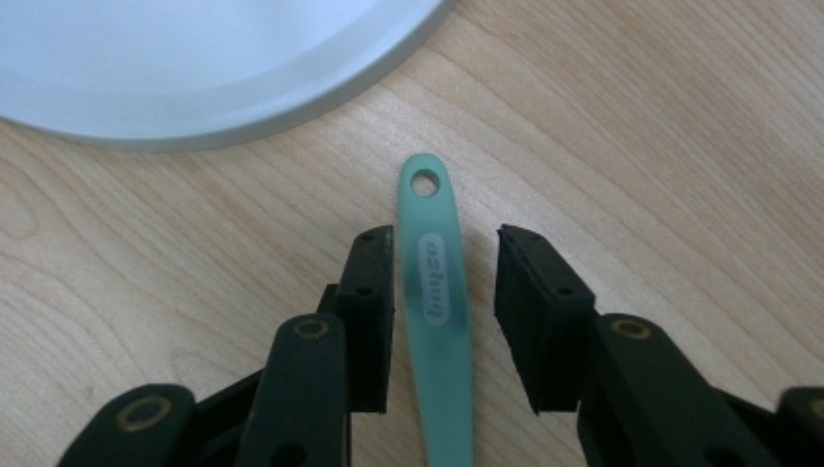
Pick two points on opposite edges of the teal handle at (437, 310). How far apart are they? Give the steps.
Physical size ≈ 1.7 cm
Opposite edges: (404, 314), (468, 307)
Size in the image = √((468 - 404)² + (314 - 307)²) = 64 px
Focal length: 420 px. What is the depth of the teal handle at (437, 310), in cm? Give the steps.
Distance from the camera = focal length × physical size / size in the image = 420 × 1.7 / 64 = 11.2 cm
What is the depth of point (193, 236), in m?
0.121
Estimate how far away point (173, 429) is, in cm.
5.2
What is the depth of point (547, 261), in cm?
8.0
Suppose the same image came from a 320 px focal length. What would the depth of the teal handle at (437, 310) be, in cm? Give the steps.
Distance from the camera = focal length × physical size / size in the image = 320 × 1.7 / 64 = 8.5 cm
